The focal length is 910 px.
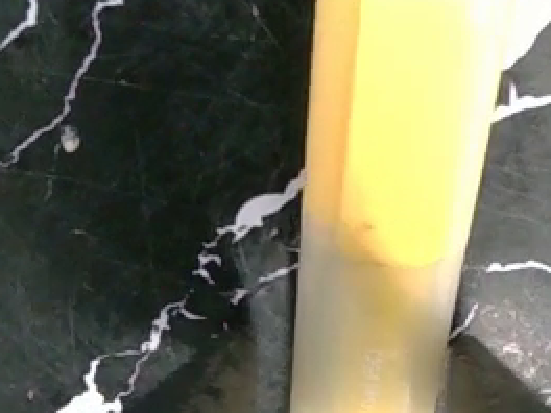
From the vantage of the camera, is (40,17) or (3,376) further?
(3,376)

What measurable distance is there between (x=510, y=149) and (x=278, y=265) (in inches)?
1.56

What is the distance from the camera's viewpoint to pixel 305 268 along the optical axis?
0.425 ft

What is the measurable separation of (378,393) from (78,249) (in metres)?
0.050

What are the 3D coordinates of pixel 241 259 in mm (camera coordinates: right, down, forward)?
(-5, 8, 141)

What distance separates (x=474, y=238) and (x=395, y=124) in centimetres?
3.6

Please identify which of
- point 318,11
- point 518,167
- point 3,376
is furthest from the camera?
point 3,376

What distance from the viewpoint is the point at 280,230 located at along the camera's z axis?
0.138 meters

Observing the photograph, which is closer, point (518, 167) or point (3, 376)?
point (518, 167)

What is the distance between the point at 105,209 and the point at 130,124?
1.5cm

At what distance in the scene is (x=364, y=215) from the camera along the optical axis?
119mm

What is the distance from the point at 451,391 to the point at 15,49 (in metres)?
0.074

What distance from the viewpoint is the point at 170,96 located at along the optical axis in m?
0.126

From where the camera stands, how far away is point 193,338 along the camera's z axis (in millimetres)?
150

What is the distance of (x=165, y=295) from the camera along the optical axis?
0.474 ft

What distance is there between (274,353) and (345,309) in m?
0.027

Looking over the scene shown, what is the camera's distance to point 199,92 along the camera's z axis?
126 mm

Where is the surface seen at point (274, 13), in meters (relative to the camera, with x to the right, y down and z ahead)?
(0.000, -0.025, 0.120)

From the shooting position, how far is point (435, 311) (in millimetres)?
128

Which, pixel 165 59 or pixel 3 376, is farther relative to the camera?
pixel 3 376

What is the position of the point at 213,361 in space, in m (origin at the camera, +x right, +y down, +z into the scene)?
(-0.008, 0.022, 0.125)

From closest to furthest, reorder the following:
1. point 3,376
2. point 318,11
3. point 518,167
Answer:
point 318,11
point 518,167
point 3,376

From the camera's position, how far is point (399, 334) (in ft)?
0.423
